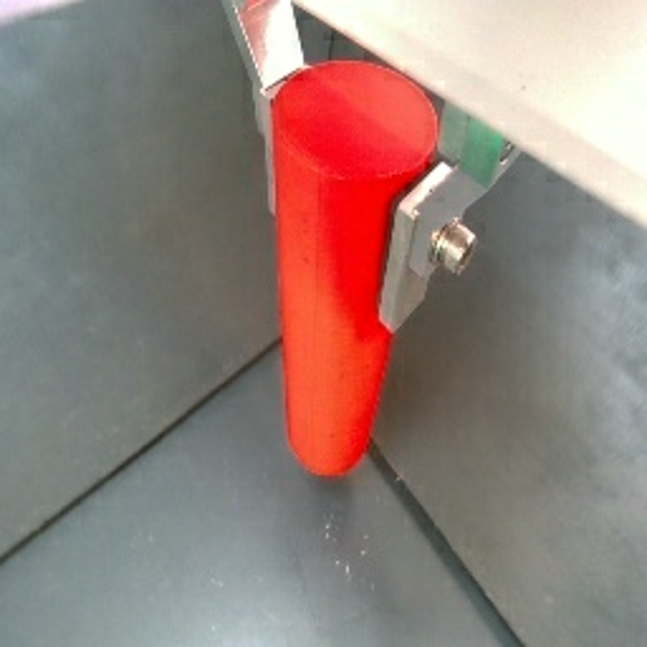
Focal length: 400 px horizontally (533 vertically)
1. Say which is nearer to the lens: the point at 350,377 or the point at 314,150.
The point at 314,150 is closer to the camera.
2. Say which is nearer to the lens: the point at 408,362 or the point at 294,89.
The point at 294,89 is closer to the camera.
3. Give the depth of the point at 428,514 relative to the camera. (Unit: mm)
Approximately 260 millimeters.
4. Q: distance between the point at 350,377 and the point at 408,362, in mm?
Roughly 99 millimeters.
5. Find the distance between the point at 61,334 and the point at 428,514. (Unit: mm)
Looks like 251 millimeters.
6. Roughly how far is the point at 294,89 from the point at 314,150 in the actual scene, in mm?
Somewhere around 26 millimeters.
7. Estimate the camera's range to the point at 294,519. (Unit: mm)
The point at 294,519 sits about 260 millimeters away.
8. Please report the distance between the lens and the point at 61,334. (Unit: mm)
247 millimeters.
